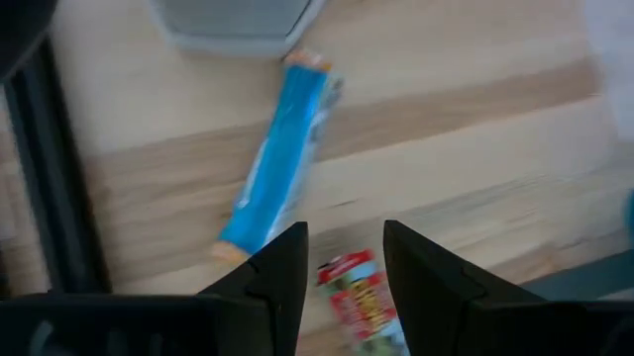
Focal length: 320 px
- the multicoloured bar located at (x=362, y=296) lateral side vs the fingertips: right
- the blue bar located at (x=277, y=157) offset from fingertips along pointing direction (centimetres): 8.9
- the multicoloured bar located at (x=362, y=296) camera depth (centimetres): 19.8
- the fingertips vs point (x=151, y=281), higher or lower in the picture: higher
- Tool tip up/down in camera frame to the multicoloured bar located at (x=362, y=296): down
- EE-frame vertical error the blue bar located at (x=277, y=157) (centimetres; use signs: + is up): +0.3
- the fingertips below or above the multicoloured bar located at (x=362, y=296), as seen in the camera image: above
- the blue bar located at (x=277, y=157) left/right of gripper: left
